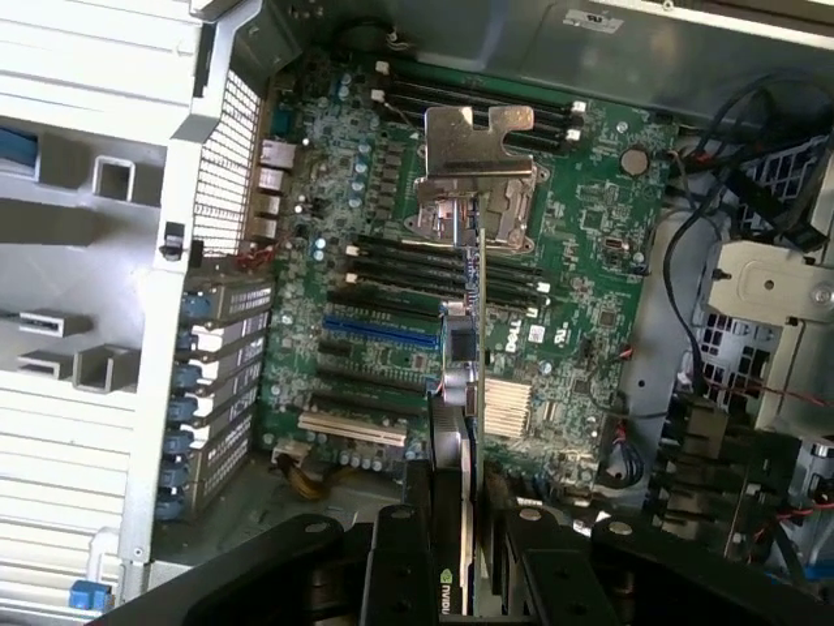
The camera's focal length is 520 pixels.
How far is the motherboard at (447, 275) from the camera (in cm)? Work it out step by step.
Physical size: about 28.9 cm
Endpoints: (274, 246), (637, 308)
Size in the image = sqrt((637 - 274)^2 + (308 - 246)^2) = 368 px
Distance from the camera = focal length * physical size / size in the image = 520 * 28.9 / 368 = 40.8 cm
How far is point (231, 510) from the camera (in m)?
0.339
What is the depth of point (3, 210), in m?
0.325
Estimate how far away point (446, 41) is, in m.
0.351
